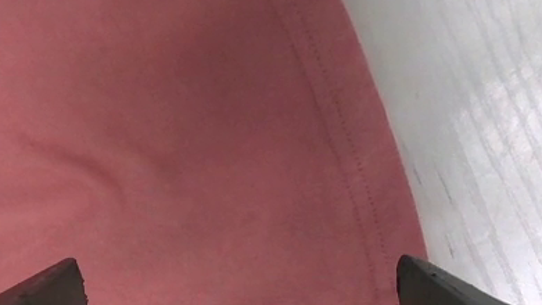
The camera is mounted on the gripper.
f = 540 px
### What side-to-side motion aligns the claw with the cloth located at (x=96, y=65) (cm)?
left: 4.9 centimetres

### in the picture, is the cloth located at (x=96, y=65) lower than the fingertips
no

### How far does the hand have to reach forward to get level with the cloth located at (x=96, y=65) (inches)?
about 2.9 inches

